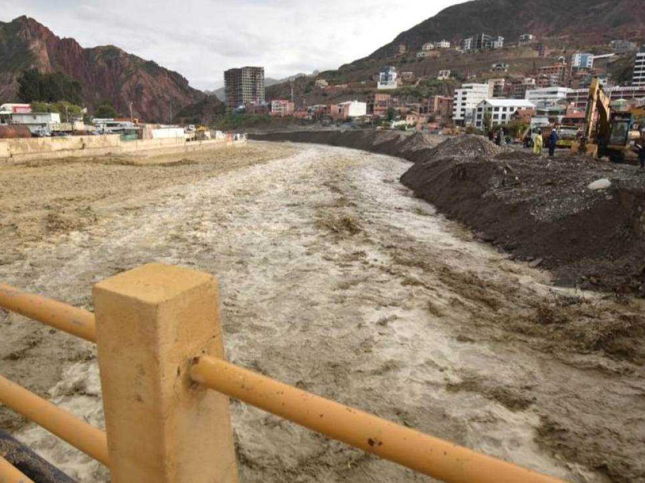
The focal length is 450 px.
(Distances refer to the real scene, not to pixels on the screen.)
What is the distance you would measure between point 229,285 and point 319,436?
13.7ft

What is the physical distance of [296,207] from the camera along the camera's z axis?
15.7 meters

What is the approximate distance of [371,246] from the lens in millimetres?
10895

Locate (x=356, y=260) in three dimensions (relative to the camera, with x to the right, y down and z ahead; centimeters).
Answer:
(70, 41, 968)

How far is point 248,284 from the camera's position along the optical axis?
7.97m

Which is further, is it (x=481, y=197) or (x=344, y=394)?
(x=481, y=197)

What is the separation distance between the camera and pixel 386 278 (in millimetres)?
8577

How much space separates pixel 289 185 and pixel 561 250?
14.0 m

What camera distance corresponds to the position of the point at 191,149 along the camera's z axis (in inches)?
1726

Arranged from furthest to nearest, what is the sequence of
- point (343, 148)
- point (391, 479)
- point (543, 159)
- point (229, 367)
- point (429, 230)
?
point (343, 148), point (543, 159), point (429, 230), point (391, 479), point (229, 367)

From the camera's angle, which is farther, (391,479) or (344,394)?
(344,394)

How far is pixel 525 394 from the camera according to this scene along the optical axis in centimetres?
508

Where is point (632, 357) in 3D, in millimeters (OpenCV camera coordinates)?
(3894, 1460, 5986)

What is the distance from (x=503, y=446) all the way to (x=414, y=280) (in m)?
4.42

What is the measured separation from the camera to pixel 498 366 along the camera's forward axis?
564 cm

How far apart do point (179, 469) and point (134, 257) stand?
8808 millimetres

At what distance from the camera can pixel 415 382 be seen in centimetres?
515

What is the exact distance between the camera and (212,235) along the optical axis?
37.2ft

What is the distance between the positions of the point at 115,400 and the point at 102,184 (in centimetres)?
1994

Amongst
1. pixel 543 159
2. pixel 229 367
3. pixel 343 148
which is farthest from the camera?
pixel 343 148

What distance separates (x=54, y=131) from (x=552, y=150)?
147ft

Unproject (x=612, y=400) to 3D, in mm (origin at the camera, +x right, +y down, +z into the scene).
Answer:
(3088, 1708, 5066)

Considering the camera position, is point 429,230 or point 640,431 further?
point 429,230
